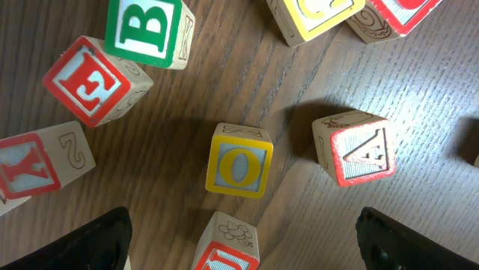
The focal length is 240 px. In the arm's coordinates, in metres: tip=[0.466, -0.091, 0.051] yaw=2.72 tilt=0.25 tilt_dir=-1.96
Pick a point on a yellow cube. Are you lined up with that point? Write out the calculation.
Yellow cube: pixel (307, 17)
Where the gripper would land: (239, 192)
Error right in the picture: about 0.028 m
Error up in the picture: about 0.080 m
Picture right, in the arm's axes = (cos(yaw), sin(yaw)) = (cos(2.72), sin(2.72)) = (-0.912, 0.409)
Picture up, in the arm's axes = (-sin(yaw), cos(yaw)) = (-0.409, -0.912)
Move = error right * picture right + error up * picture up = 0.028 * (-0.912, 0.409) + 0.080 * (-0.409, -0.912) = (-0.058, -0.062) m
Goal = tip + move = (0.466, -0.091) + (-0.058, -0.062) = (0.408, -0.153) m
Length of the move = sqrt((-0.058)^2 + (-0.062)^2) = 0.085 m
Lined up (within 0.02 m)? 0.085 >= 0.02, so no
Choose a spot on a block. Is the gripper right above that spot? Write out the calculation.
Block: pixel (97, 82)
Where the gripper would land: (239, 192)
Error right in the picture: about -0.063 m
Error up in the picture: about 0.053 m
Picture right, in the arm's axes = (cos(yaw), sin(yaw)) = (cos(2.72), sin(2.72)) = (-0.912, 0.409)
Picture up, in the arm's axes = (-sin(yaw), cos(yaw)) = (-0.409, -0.912)
Move = error right * picture right + error up * picture up = -0.063 * (-0.912, 0.409) + 0.053 * (-0.409, -0.912) = (0.036, -0.074) m
Goal = tip + move = (0.466, -0.091) + (0.036, -0.074) = (0.502, -0.165) m
Length of the move = sqrt(0.036^2 + (-0.074)^2) = 0.082 m
Lined up (within 0.02 m)? 0.082 >= 0.02, so no
